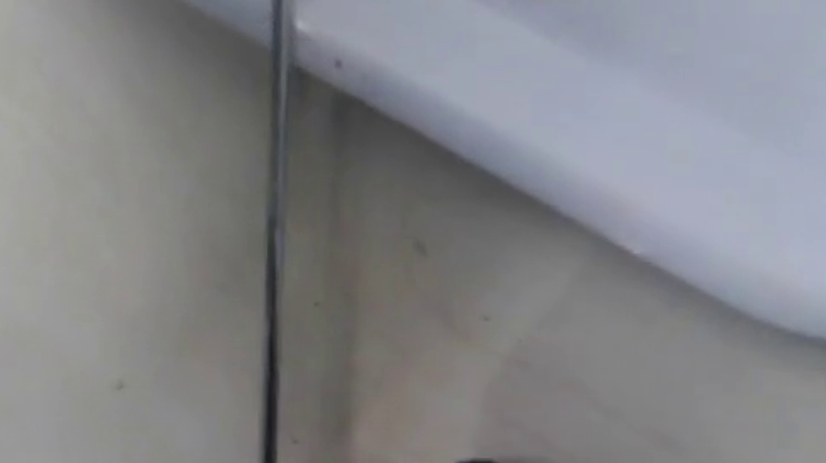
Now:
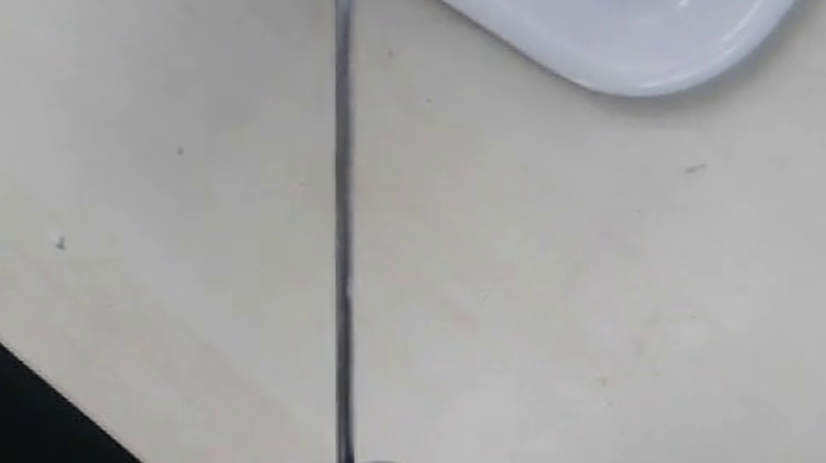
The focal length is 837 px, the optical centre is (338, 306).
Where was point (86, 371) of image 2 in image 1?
out of view
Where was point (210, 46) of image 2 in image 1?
[148, 238]
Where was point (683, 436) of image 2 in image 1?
out of view
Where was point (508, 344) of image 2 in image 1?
out of view
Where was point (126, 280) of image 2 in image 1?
out of view
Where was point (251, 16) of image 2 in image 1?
[201, 193]
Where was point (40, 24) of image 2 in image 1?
out of view
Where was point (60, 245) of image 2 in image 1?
out of view
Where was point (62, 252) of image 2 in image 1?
out of view
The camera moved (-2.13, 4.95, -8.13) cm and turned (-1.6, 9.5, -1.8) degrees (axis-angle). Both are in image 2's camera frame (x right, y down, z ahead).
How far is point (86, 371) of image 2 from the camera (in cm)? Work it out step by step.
Match in image 1: out of view, so can't triangulate
Depth by eye: about 24.3 cm
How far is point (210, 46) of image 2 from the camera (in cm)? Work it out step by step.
Match in image 1: (148, 238)
Lens distortion: small
With the camera's turn undone = (148, 238) rotated by (1.6, -9.5, 1.8) degrees = (-3, 202)
Shift in x = -3 - 210 = -213 px
Pixels from centre = -3 - 338 = -341 px
Depth = (focal length * move right - pixels from centre * move ahead) / shift = (837 * (-2.13) - (-341) * (-8.13)) / (-213) = (-1782.81 - 2772.33) / (-213) = -4555.14 / (-213) = 21.4 cm
